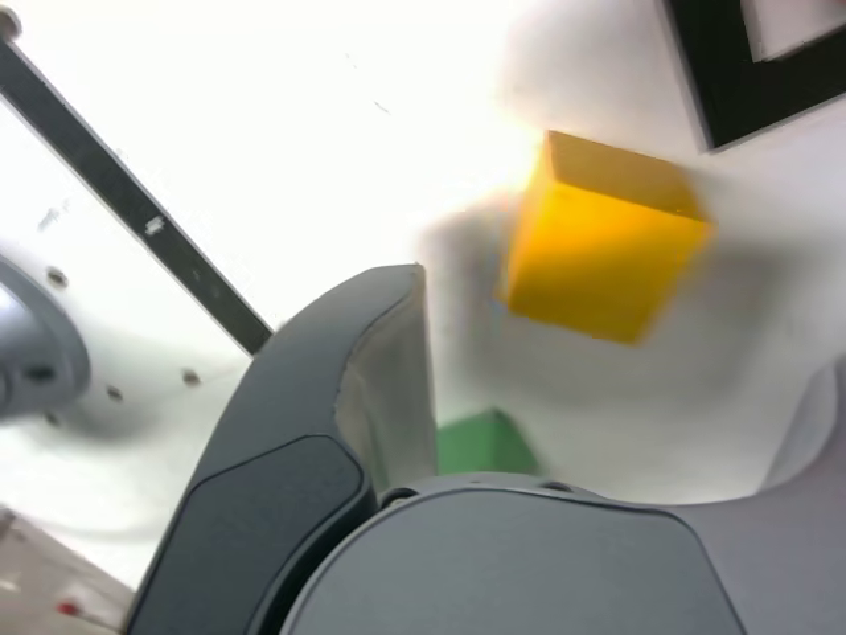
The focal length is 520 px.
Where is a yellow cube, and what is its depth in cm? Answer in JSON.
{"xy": [600, 245], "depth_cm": 12.8}
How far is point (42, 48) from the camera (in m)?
0.162
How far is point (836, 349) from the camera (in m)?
0.179
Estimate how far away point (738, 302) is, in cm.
17.4
